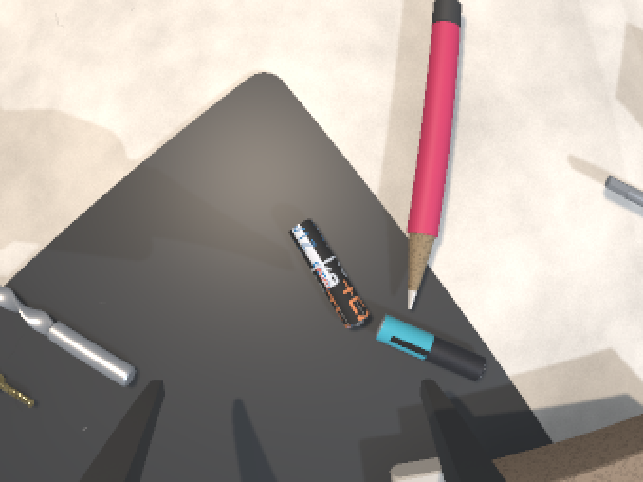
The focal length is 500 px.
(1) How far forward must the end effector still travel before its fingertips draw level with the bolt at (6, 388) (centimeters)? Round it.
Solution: 5 cm in the pointing direction.
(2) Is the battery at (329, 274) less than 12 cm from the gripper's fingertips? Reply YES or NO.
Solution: YES.
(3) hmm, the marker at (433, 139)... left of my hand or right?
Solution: Easy: right.
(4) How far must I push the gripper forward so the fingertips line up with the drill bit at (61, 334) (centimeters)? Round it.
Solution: Roughly 5 cm.
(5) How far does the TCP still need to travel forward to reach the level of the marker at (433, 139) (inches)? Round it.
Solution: Looks like 3 in.
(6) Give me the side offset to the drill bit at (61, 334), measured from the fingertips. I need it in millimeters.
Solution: About 101 mm to the left.
